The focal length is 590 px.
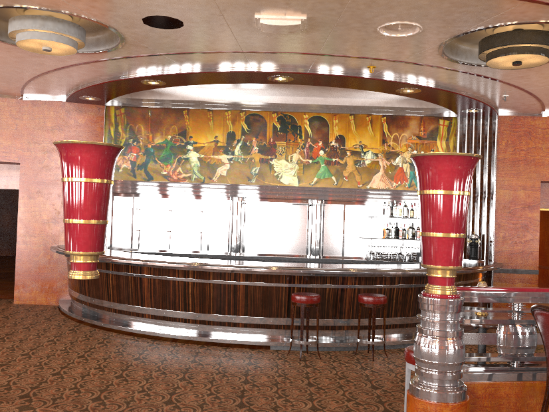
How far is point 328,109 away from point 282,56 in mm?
3421

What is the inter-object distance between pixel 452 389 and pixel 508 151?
7914 millimetres

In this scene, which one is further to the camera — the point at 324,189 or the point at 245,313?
the point at 324,189

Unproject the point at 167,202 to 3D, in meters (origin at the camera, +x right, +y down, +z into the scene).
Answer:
(-1.94, -0.07, 10.69)

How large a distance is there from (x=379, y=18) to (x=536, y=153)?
5.72 m

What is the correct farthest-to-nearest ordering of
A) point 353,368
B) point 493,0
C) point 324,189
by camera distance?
point 324,189, point 353,368, point 493,0

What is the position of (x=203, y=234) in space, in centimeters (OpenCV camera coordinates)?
(-130, 52, 1067)

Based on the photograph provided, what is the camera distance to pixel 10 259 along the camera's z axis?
19587 millimetres

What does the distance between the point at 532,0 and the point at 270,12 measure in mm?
2310

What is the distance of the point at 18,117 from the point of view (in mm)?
10218

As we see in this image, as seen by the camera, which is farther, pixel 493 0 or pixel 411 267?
pixel 411 267

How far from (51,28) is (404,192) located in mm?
6498

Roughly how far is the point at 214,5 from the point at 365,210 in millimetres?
5950

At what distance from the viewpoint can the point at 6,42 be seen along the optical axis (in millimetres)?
6912

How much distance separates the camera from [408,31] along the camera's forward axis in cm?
612

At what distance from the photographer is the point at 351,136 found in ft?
34.4

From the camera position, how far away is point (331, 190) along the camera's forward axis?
34.2 feet

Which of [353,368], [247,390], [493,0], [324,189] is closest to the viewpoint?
[493,0]

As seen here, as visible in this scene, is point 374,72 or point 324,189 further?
point 324,189

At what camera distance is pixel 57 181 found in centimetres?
1021

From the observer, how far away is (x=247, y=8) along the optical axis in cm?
552

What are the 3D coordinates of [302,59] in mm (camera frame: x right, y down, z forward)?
(346, -1798, 7229)

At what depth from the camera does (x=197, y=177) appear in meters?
10.5
